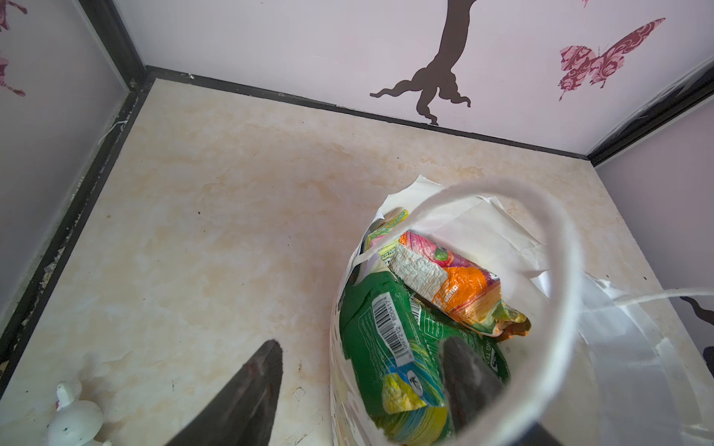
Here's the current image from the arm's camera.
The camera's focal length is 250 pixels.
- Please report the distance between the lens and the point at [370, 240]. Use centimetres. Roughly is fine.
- Looks like 17 centimetres.
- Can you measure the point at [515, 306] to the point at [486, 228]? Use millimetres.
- They're about 83 millimetres apart.
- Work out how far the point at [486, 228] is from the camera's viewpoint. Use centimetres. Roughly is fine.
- Roughly 21 centimetres.
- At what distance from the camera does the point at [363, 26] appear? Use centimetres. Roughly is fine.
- 46 centimetres.
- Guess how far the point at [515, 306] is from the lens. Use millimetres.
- That's 236 millimetres.
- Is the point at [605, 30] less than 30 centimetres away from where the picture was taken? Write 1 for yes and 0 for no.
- 0
